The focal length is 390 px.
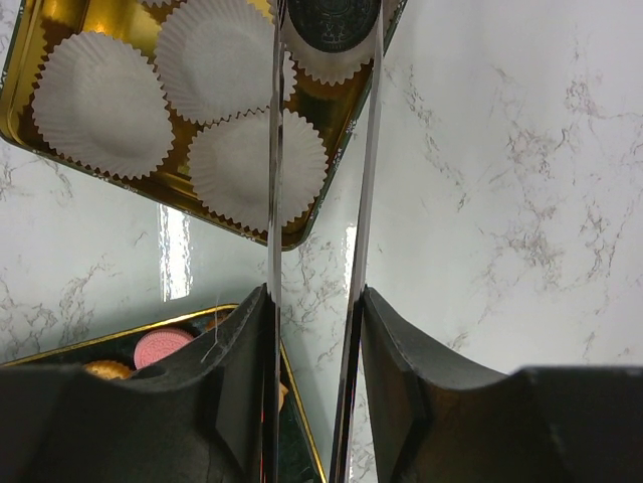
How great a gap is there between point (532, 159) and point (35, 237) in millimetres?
338

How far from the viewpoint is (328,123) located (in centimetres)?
22.0

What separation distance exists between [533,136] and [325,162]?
146mm

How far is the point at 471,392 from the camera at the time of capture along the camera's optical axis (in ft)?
0.139

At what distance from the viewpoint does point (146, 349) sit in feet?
0.863

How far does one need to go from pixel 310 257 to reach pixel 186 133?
111mm

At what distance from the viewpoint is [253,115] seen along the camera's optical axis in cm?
21.8

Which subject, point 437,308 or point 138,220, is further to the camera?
point 437,308

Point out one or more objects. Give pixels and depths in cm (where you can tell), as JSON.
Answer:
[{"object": "cup liner", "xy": [335, 65], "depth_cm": 21.2}, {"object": "dark cookie", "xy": [331, 13]}]

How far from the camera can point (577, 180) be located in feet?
0.874

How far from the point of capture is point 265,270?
0.885 ft

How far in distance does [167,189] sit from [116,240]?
0.218 feet

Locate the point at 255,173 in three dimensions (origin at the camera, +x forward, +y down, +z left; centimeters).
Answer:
(22.6, -3.9, 3.7)

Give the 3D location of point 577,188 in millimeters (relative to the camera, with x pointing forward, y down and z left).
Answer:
(268, -37, -177)

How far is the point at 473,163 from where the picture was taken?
0.261 metres

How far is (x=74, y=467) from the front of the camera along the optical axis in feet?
0.115

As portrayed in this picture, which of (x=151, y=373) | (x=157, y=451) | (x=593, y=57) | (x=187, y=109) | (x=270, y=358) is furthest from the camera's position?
(x=593, y=57)

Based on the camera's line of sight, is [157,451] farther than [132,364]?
No
